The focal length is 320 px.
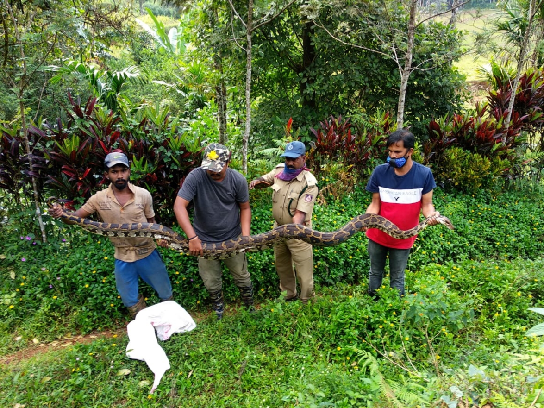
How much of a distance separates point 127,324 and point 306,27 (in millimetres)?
7800

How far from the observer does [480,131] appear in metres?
7.38

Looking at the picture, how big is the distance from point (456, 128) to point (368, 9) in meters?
3.44

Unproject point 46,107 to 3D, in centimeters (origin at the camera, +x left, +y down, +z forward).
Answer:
(746, -319, 1050)

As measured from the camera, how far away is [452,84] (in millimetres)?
8520

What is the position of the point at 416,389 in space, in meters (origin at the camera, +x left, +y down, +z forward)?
(-1.25, 1.60, 2.77)

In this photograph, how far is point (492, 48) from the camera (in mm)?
6828

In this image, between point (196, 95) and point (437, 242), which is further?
point (196, 95)

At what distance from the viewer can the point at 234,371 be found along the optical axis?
11.4 ft

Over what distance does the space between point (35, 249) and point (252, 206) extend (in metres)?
3.43

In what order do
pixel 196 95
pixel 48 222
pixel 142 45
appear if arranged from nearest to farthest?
pixel 48 222 → pixel 196 95 → pixel 142 45

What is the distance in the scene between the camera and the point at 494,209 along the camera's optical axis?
6.99 meters

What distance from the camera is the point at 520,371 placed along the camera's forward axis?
2.49 metres

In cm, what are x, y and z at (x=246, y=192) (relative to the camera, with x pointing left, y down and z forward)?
(32, -14, 396)

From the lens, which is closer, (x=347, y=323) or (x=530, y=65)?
(x=347, y=323)

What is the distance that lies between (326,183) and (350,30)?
378 cm

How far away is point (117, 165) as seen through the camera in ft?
11.6

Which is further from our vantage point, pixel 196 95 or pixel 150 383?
pixel 196 95

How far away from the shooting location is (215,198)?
12.5 ft

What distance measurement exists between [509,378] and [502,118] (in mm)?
7299

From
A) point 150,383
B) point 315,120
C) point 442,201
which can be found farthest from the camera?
point 315,120

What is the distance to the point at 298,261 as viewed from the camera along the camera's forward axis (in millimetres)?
4276

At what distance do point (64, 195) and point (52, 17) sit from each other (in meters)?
2.50
